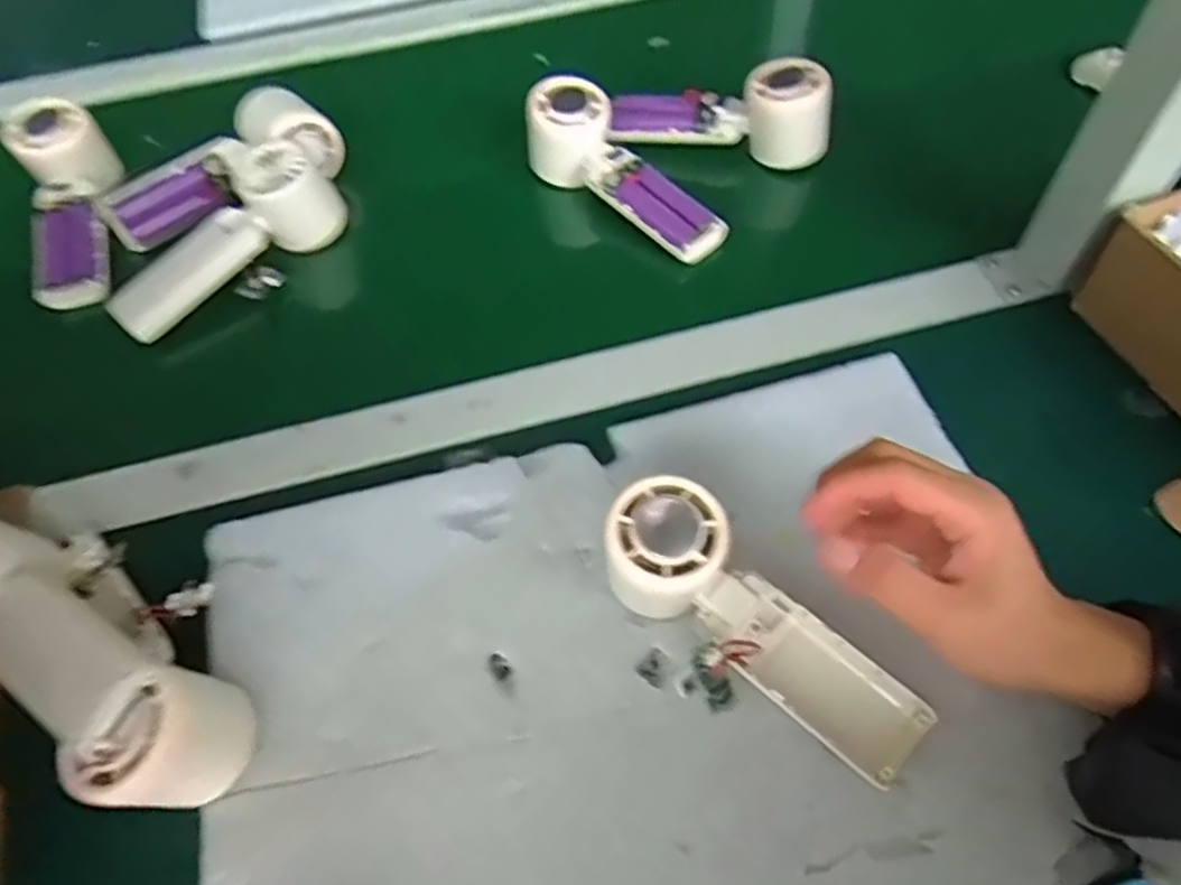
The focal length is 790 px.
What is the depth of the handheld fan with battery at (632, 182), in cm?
55.8
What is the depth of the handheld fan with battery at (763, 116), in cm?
58.0
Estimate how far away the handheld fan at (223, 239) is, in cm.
52.5
